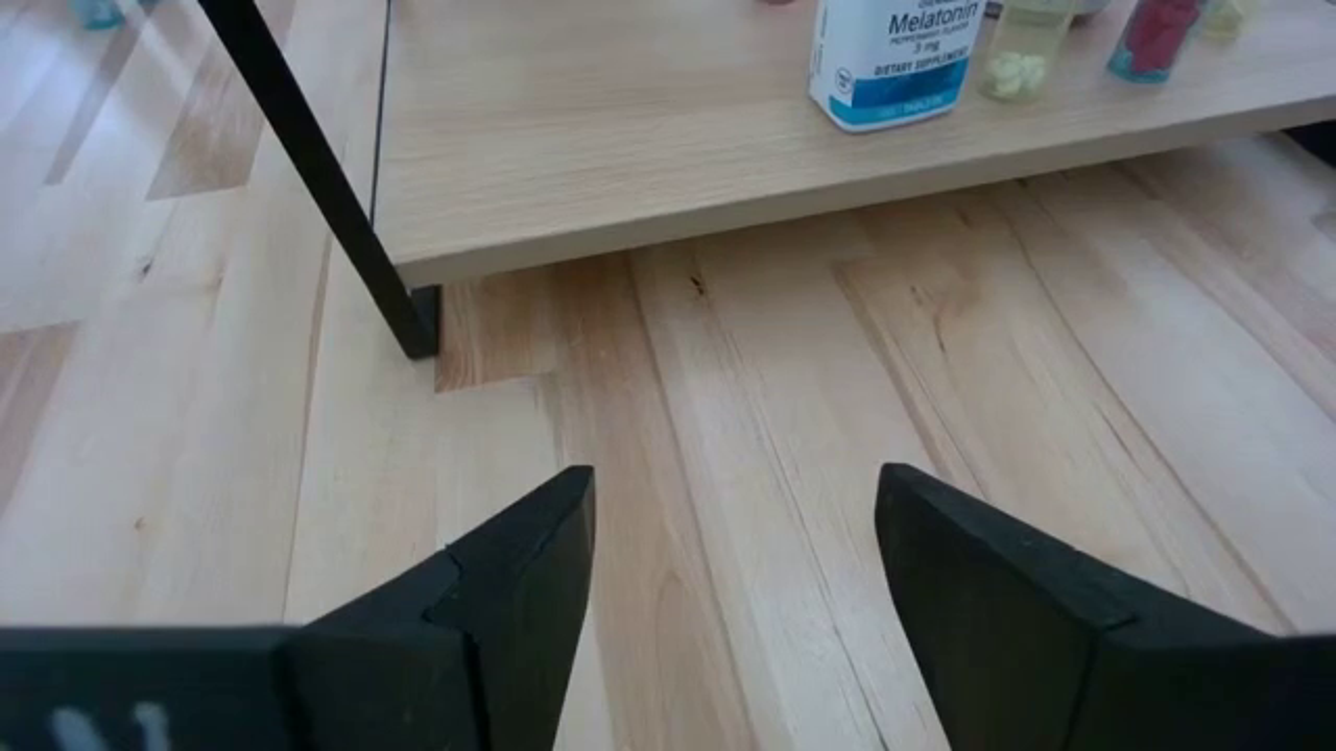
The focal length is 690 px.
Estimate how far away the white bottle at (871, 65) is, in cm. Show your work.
Real size ≈ 5.2 cm
Edges: (810, 65), (965, 65)
Apparent size = 965 − 810 = 155 px
Distance = focal length × real size / apparent size = 690 × 5.2 / 155 = 23.1 cm
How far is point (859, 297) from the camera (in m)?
0.263
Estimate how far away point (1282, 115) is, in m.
0.255
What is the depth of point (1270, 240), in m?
0.272
